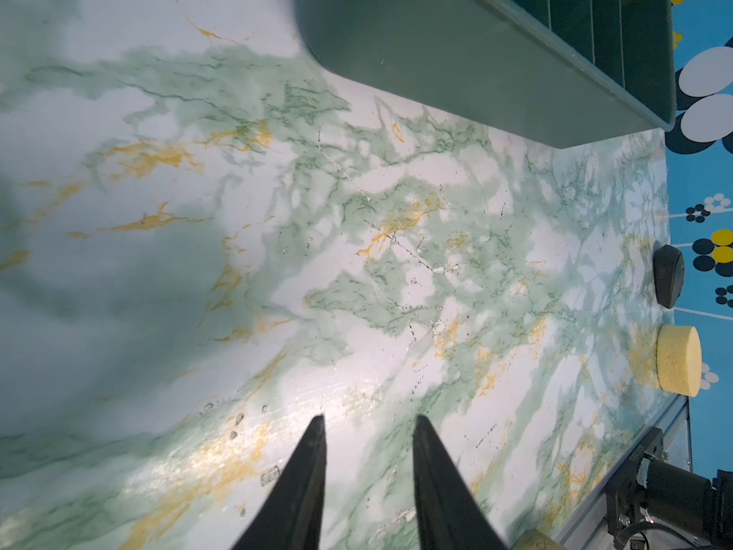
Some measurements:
From the viewpoint of this photo, point (402, 21) is 0.11m away.
From the viewpoint of this photo, point (456, 392) is 0.22m away.
From the viewpoint of this photo, point (403, 376) is 0.19m away.
